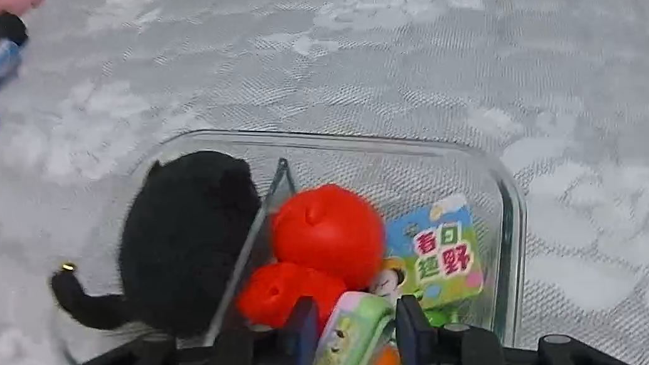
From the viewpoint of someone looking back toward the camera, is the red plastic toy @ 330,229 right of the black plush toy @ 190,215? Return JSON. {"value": "no"}
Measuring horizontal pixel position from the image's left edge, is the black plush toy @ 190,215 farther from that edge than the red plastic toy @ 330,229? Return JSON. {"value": "no"}
